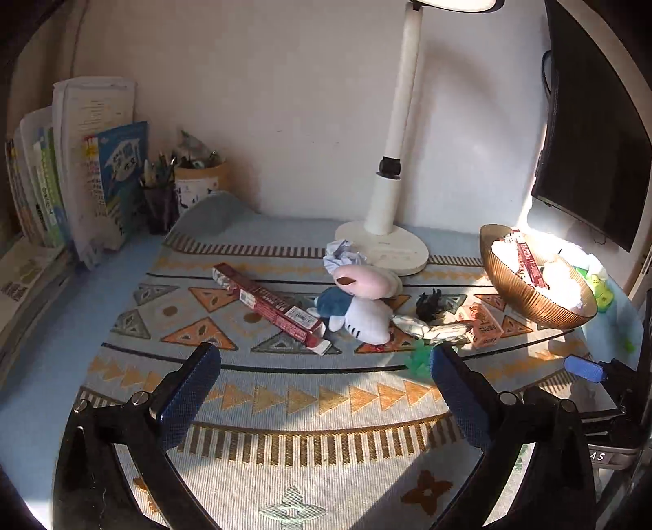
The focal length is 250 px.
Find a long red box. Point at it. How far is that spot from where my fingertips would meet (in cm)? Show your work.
Where the fingertips would meet: pixel (323, 337), depth ≈ 13.1 cm
Long red box: pixel (271, 308), depth ≈ 24.8 cm
Forward = object depth - fingertip depth = 24.8 - 13.1 = 11.7 cm
Right of the fingertips ≈ -5.2 cm
Down from the fingertips ≈ 0.2 cm
Straight-line distance = √(forward² + right² + down²) = √(11.7² + (-5.2)² + 0.2²) = 12.8 cm
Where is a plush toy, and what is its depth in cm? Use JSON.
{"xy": [359, 302], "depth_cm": 23.6}
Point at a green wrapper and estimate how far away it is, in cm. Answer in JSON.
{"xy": [420, 361], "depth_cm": 21.5}
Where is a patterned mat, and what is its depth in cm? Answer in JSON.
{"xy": [285, 396], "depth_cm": 18.9}
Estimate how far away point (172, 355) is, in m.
0.200
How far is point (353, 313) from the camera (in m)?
0.231
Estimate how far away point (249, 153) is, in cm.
39.5
